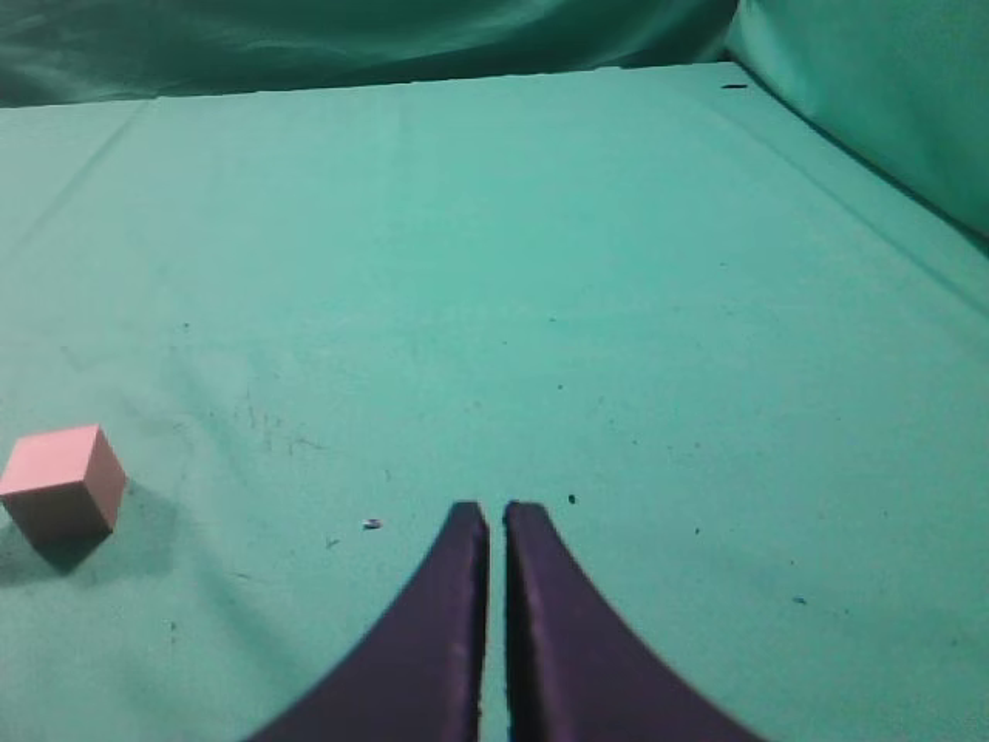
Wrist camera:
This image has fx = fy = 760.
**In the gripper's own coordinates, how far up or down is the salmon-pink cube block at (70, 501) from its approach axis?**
In the end effector's frame, the vertical correction needed to align with the salmon-pink cube block at (70, 501) is 0.081 metres down.

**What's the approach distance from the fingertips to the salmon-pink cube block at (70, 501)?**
The fingertips would draw level with the salmon-pink cube block at (70, 501) after a forward move of 0.115 metres.

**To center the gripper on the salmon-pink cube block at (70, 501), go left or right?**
With respect to the fingers, the salmon-pink cube block at (70, 501) is located on the left.

